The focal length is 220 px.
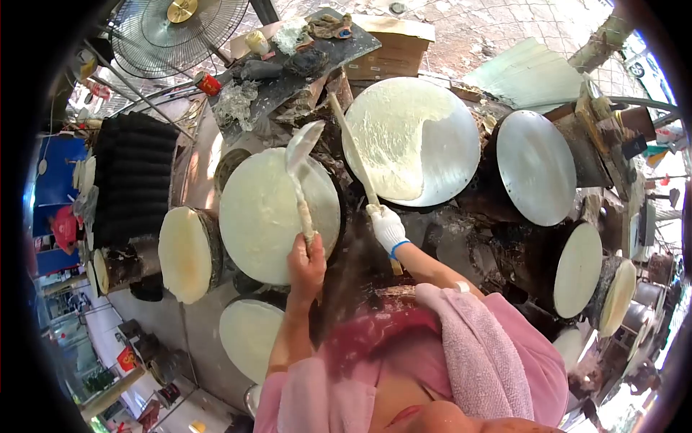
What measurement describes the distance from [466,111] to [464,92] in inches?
40.15

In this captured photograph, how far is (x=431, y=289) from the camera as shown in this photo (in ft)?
1.088

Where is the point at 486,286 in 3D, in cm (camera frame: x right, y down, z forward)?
(83.9, 38.2, 130.6)

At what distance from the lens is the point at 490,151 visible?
580mm

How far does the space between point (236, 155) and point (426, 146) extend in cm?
95.8

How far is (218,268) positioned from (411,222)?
1.077m

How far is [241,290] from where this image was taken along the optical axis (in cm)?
78.4

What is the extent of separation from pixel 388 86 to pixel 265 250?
58.6 centimetres

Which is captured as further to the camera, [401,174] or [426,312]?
[401,174]

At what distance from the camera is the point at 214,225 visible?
0.709 m

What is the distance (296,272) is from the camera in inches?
13.61

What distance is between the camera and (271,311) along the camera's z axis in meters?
0.594

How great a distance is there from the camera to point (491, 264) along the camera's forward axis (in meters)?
1.370

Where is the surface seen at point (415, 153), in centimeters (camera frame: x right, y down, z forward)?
(13.7, -19.9, 54.0)

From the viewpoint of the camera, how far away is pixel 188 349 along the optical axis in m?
1.616

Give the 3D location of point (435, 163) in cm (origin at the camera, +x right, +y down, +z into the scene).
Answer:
(19.2, -17.9, 55.0)

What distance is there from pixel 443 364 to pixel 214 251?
78.2 cm

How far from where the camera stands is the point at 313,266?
1.149 ft

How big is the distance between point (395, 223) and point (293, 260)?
0.260 metres
